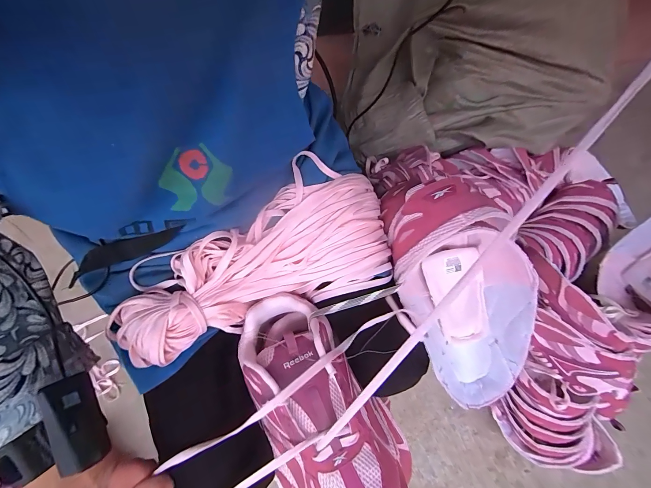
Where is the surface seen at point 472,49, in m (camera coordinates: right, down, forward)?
(0.325, -0.432, 0.650)

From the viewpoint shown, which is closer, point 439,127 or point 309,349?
point 309,349

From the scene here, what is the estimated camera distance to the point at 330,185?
0.361 meters

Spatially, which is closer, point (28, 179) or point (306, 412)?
point (28, 179)

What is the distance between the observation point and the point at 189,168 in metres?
0.252

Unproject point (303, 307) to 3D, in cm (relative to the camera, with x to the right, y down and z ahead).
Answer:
(-2.7, 7.8, 35.9)

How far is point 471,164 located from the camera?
68.7 cm

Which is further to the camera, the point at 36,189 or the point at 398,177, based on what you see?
the point at 398,177

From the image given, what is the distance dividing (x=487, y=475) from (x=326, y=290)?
0.737m

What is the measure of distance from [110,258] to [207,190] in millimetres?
165

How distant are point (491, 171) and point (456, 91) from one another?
199 millimetres

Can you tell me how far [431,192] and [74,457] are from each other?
1.326 ft

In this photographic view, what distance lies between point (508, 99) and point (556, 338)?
20.02 inches

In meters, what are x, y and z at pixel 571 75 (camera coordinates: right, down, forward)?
(0.575, -0.395, 0.685)

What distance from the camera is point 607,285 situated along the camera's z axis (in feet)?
2.097

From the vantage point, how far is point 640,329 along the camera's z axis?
56.4 cm

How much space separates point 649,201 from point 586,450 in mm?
778

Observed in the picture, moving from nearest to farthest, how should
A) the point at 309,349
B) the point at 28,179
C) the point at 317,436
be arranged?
the point at 28,179 < the point at 317,436 < the point at 309,349

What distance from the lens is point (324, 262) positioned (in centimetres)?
34.7

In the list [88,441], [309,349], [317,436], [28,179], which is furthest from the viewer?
[309,349]

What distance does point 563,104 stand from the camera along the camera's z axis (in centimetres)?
67.0

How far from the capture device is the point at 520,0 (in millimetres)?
624

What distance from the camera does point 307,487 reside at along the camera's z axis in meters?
0.292
